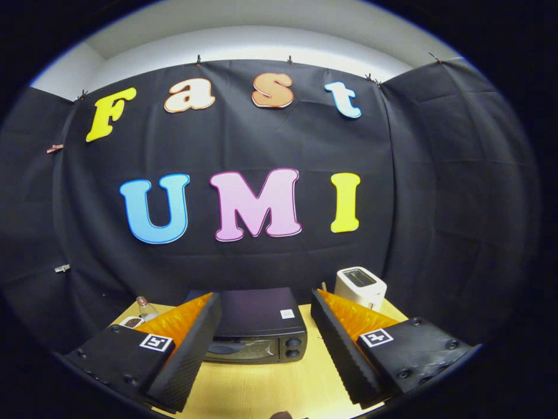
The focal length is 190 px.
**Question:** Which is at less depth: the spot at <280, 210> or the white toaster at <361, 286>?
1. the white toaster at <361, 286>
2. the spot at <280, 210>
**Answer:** 1

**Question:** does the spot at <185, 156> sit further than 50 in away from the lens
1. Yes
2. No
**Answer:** 2

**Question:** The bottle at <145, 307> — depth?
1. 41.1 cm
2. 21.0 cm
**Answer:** 1

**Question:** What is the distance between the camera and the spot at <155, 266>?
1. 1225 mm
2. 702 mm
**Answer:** 2

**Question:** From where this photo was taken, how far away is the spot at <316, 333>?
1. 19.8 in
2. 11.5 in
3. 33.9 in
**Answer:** 1

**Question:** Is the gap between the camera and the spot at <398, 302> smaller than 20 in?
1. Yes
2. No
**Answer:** 2

